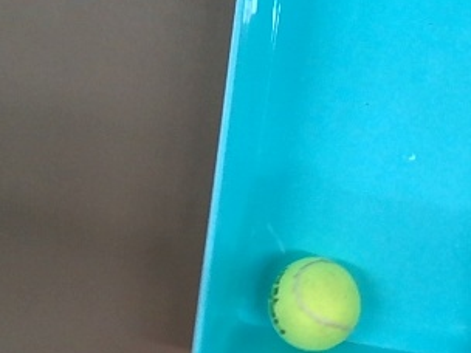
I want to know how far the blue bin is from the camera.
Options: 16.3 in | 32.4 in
16.3 in
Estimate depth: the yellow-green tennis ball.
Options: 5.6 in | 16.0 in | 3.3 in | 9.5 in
16.0 in
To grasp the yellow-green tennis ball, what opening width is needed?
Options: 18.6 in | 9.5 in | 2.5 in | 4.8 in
2.5 in
